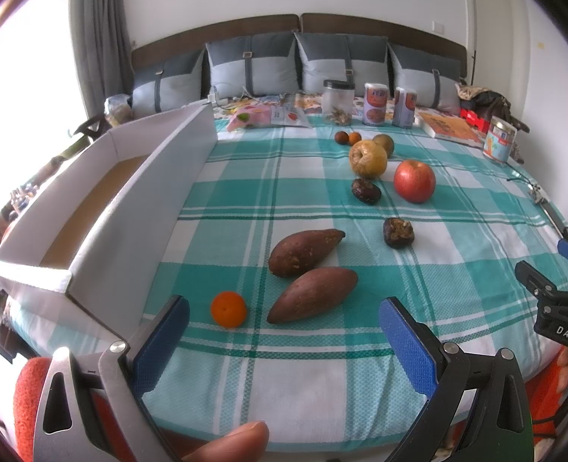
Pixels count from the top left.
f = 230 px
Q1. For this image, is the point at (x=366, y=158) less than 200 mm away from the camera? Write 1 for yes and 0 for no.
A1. 0

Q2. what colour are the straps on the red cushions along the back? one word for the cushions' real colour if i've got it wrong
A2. grey

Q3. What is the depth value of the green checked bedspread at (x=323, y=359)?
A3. Around 167 mm

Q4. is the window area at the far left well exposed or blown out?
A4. blown out to white

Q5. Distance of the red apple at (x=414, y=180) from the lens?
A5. Around 279 mm

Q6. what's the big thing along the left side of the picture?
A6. an open white box

